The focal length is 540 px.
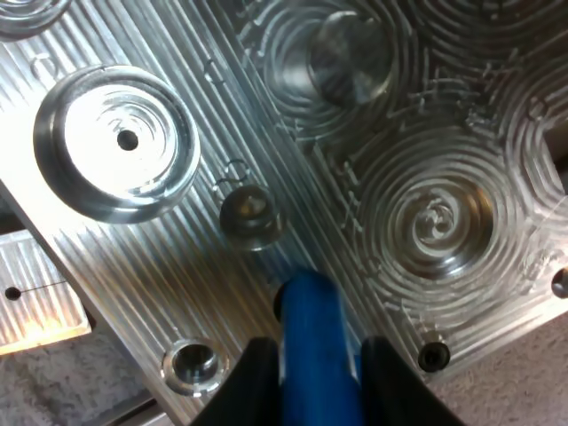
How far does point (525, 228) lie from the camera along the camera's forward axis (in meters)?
0.16

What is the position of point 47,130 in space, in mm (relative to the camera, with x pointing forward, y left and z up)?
(138, 62, 23)

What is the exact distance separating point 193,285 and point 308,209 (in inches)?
1.54

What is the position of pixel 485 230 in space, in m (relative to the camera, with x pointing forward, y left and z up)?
(0.161, -0.057, -0.002)

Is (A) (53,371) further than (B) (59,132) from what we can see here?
Yes

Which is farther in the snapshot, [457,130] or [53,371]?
[53,371]

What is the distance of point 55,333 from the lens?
0.590 ft

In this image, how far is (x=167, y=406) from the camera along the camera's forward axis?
162mm

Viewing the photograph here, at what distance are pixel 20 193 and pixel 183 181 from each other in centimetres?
4.1

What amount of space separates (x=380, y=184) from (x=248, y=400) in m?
0.09

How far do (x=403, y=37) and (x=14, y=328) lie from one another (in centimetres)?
15.0

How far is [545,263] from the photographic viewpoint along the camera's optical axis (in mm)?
167

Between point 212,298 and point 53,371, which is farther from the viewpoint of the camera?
point 53,371

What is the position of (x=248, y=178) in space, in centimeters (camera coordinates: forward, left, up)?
(14.7, 1.2, 1.2)

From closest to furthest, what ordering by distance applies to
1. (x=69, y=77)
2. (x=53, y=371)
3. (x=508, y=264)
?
(x=69, y=77), (x=508, y=264), (x=53, y=371)

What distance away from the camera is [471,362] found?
17.3 cm

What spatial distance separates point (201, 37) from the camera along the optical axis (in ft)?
0.45

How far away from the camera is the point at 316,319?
12.3 cm

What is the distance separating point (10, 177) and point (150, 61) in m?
0.05

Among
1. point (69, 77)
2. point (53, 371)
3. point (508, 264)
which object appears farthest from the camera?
point (53, 371)

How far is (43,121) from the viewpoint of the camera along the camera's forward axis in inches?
5.41

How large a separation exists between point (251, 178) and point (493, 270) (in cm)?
7.9

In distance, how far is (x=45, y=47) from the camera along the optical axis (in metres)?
0.13
